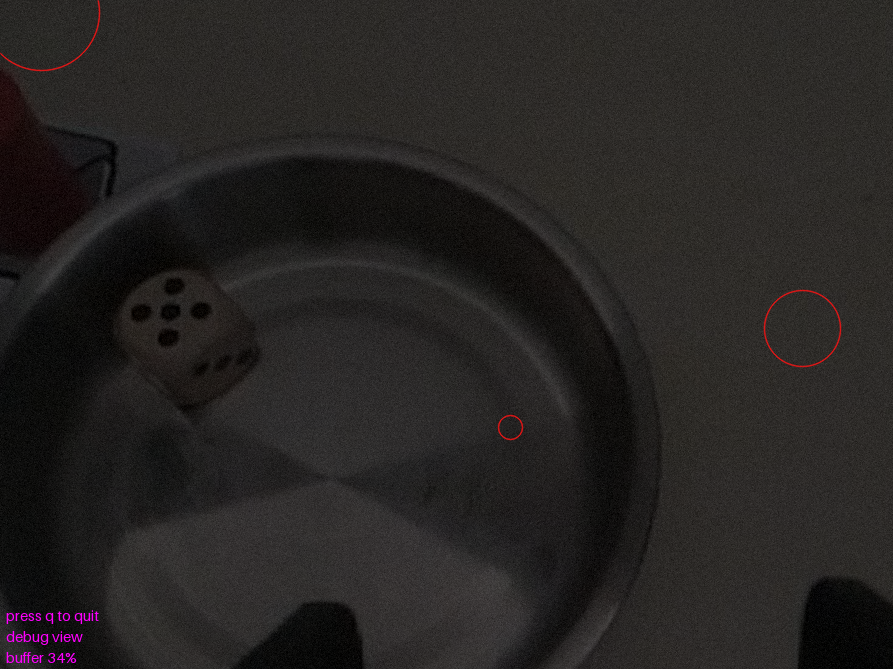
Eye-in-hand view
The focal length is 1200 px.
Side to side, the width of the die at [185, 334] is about 3.9 cm.
